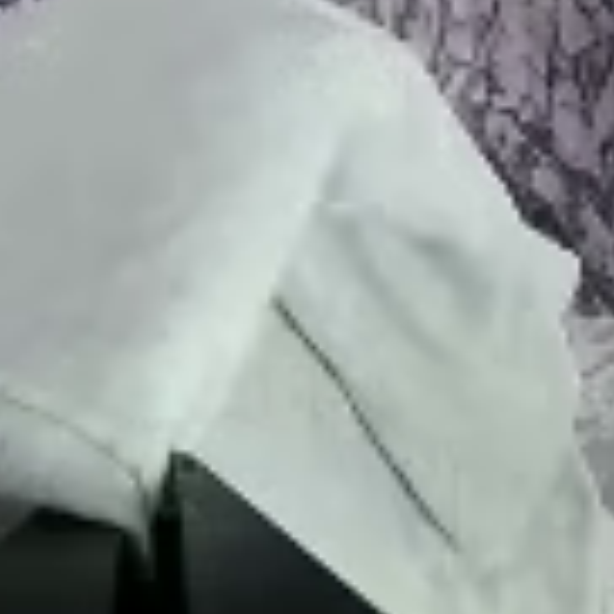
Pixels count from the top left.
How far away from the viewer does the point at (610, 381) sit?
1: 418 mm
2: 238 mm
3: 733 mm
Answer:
3: 733 mm
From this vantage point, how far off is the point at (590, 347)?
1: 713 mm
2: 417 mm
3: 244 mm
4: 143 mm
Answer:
1: 713 mm
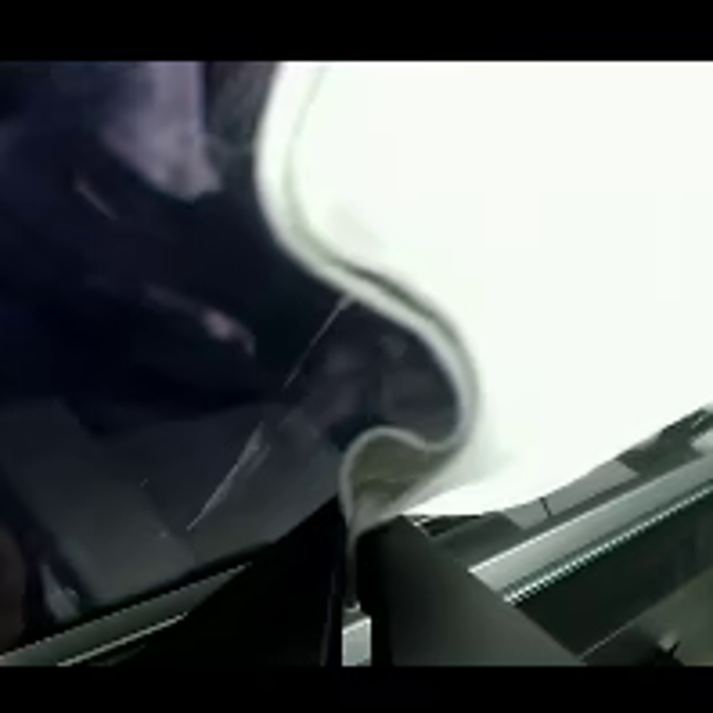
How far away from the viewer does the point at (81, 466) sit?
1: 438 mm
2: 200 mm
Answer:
2: 200 mm
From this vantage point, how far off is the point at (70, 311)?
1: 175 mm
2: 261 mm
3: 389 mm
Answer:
1: 175 mm
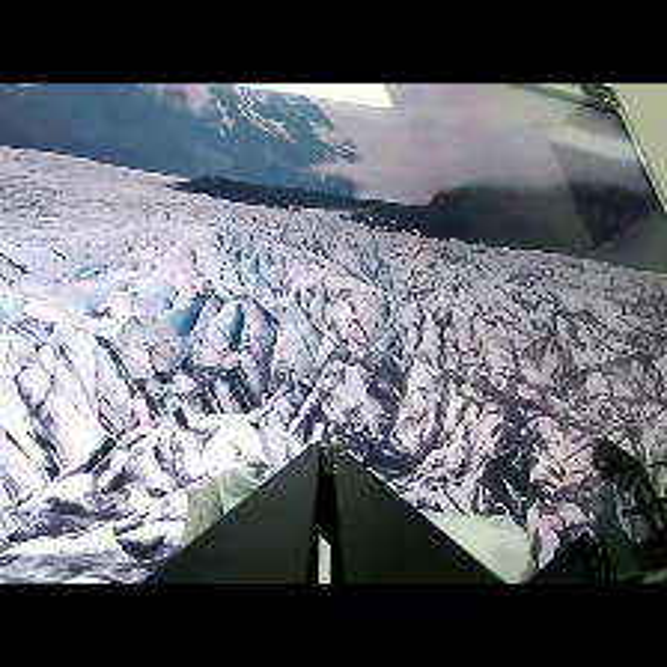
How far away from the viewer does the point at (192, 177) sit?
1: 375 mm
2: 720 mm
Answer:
2: 720 mm
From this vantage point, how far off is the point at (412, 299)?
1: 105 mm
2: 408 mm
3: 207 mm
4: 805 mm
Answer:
4: 805 mm
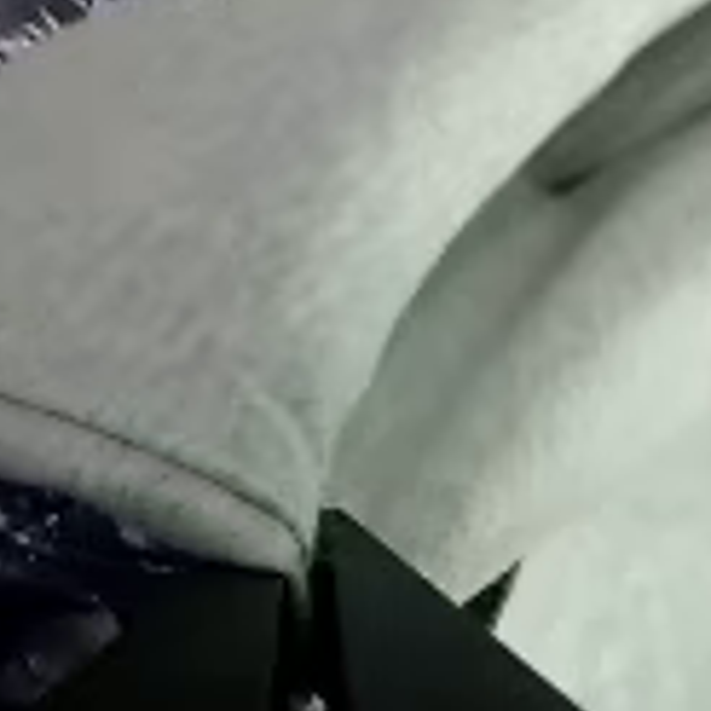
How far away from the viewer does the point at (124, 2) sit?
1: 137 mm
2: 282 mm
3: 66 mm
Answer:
2: 282 mm
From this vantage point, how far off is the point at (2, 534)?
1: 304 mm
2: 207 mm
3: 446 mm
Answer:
1: 304 mm
